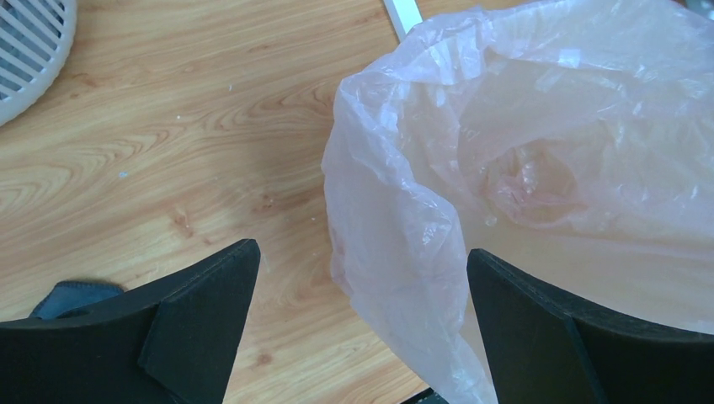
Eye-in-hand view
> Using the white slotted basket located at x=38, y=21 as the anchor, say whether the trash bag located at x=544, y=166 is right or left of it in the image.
right
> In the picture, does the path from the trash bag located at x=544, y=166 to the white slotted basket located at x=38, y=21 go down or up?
up
